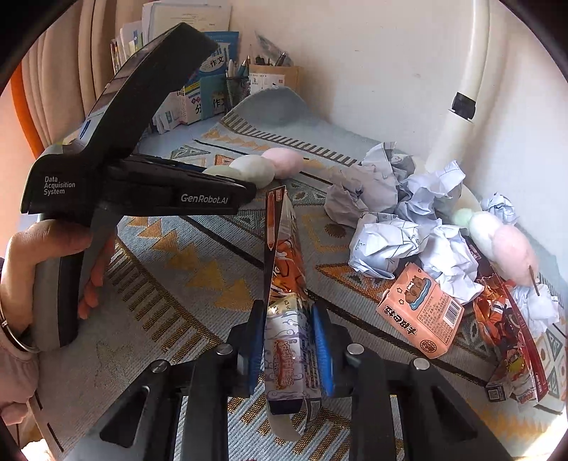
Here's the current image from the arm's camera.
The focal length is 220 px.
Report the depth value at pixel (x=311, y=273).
It's roughly 5.5 inches from the lens.

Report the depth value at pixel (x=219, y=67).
It's roughly 13.5 inches from the lens.

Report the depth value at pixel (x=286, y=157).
It's roughly 7.9 inches from the lens.

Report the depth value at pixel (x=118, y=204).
It's roughly 3.1 inches from the lens.

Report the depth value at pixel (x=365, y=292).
It's roughly 5.2 inches from the lens.

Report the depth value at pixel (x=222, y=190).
It's roughly 4.9 inches from the lens.

